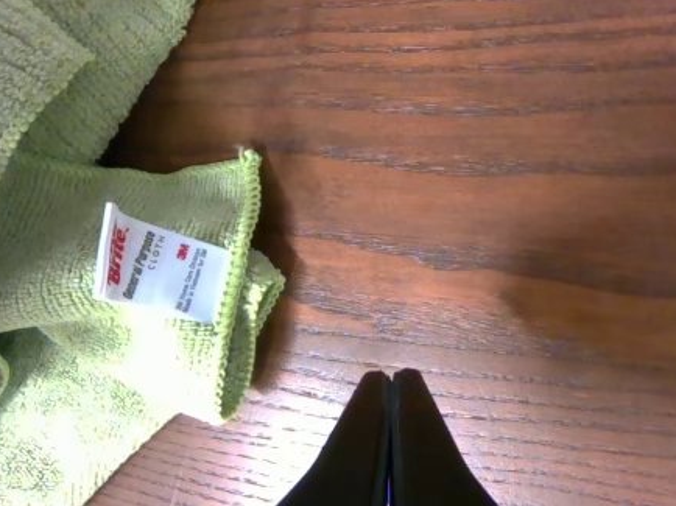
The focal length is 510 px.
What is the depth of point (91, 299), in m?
0.14
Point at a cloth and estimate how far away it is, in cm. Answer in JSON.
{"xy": [39, 31], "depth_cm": 13.7}
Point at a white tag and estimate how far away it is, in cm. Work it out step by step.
Position in the image: (161, 268)
Endpoints: (98, 249), (226, 277)
Span in pixels = √((226 - 98)² + (277 - 249)²) = 131 px
Real span ≈ 3.3 cm
Depth = focal length × real span / span in pixels = 510 × 3.3 / 131 = 12.8 cm
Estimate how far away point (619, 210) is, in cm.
12.5
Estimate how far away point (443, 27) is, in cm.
14.3
